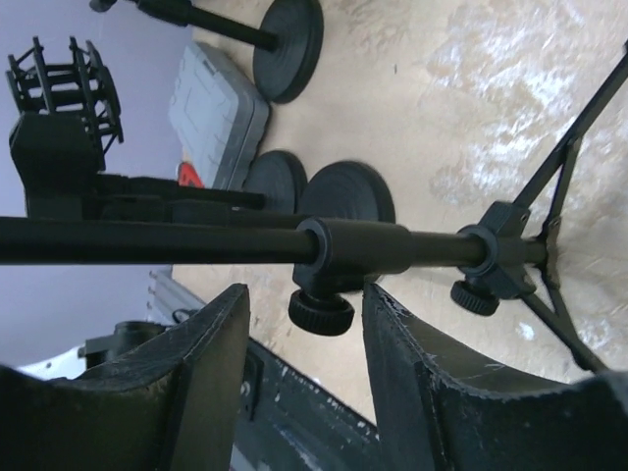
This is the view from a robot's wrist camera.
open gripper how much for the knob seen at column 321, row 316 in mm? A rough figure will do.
13 millimetres
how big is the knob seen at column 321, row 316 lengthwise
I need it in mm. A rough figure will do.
23 millimetres
